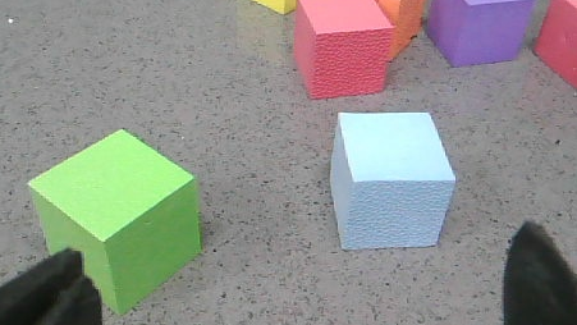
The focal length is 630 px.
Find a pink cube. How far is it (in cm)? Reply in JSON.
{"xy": [344, 33], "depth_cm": 45.6}
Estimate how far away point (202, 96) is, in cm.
48.4
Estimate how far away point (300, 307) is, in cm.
35.0
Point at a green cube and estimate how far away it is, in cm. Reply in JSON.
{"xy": [119, 204], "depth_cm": 31.5}
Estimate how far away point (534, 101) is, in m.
0.509
